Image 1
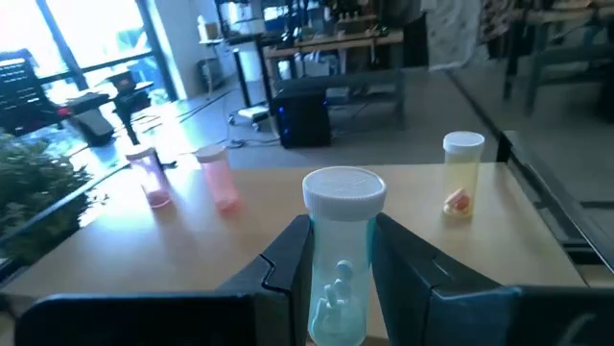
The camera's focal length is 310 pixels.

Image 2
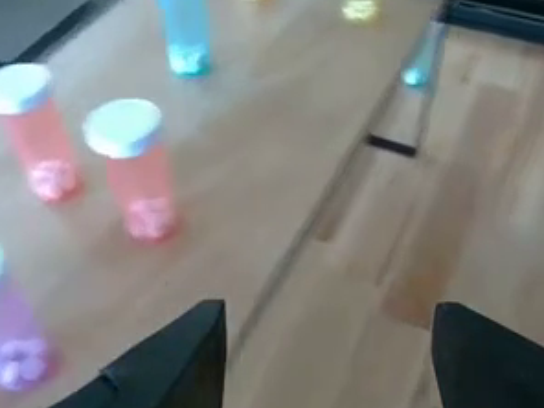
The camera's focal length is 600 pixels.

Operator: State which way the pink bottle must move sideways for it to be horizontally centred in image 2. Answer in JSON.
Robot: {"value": "right"}
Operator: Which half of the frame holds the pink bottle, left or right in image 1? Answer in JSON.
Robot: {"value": "left"}
